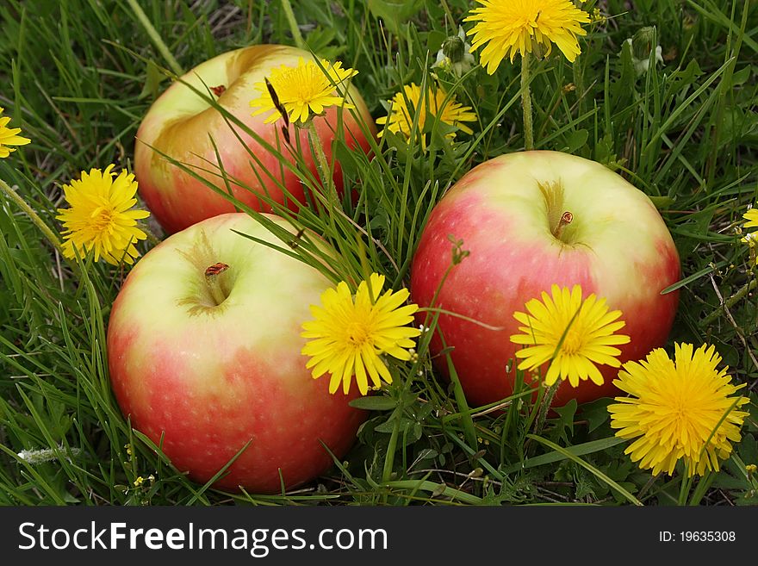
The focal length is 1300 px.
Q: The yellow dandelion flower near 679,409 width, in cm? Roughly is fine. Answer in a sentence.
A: A gripper closing on the yellow dandelion flower near 679,409 needs an opening of about 4 cm.
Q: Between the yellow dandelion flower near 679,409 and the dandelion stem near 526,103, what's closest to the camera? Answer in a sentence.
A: The nearer to the camera, of the yellow dandelion flower near 679,409 and the dandelion stem near 526,103, is the yellow dandelion flower.
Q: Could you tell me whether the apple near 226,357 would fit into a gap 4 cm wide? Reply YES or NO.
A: NO
